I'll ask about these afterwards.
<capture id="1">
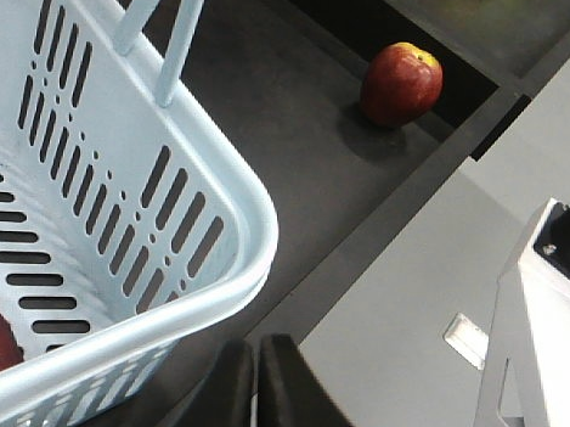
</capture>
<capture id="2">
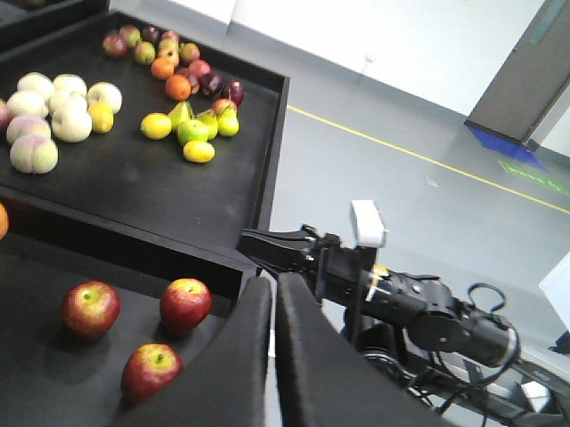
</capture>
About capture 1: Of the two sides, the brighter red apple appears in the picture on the right.
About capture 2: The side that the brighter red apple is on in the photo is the left.
